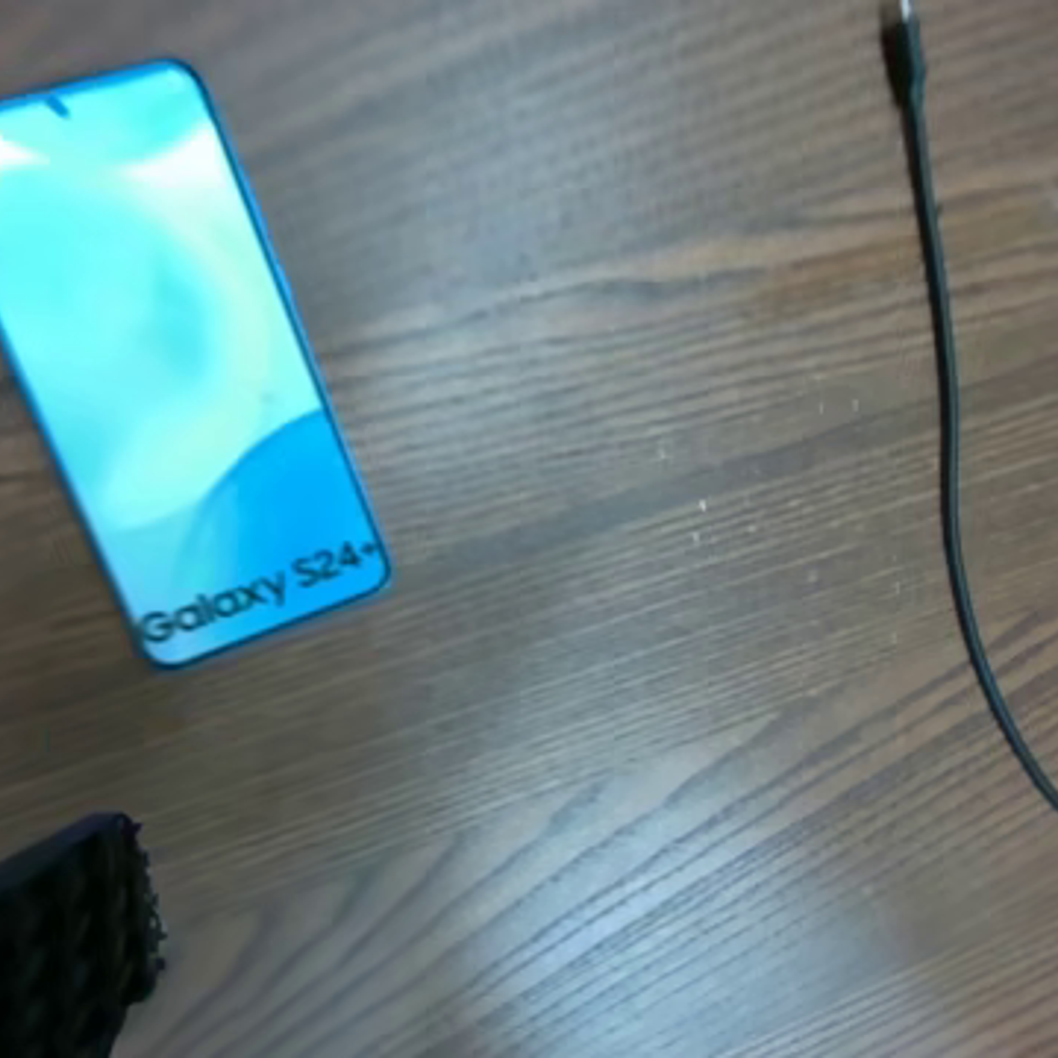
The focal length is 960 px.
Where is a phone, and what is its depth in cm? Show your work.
Location: (89, 186)
Edges: (46, 90), (282, 625)
Span in pixels = √((282 − 46)² + (625 − 90)²) = 585 px
Physical span ≈ 15.6 cm
Depth = focal length × physical span / span in pixels = 960 × 15.6 / 585 = 25.6 cm
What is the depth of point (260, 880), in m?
0.297
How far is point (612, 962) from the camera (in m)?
0.333
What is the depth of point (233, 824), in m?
0.292
